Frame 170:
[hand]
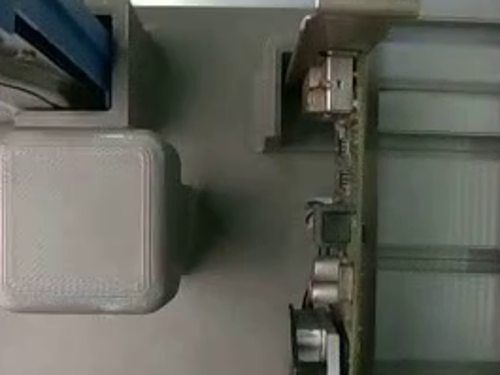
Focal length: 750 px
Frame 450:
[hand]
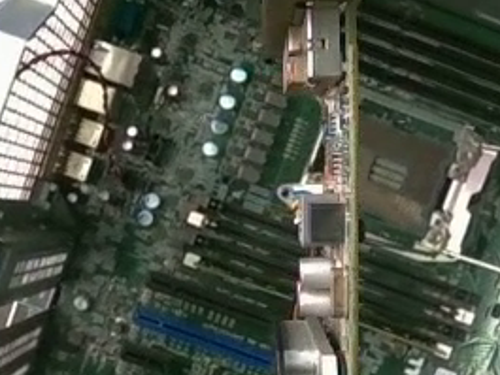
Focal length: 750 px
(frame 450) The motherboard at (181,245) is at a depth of 0.40 meters.
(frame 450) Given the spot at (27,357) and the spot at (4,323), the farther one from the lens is the spot at (27,357).
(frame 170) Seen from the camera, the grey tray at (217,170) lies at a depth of 0.26 meters.
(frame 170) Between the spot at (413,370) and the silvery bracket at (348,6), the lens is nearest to the silvery bracket at (348,6).
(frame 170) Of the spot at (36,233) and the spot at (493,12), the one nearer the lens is the spot at (36,233).
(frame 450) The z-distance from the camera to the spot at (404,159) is 0.40 meters.
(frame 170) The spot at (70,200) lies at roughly 0.12 meters from the camera.
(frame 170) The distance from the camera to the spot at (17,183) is 0.12 meters.
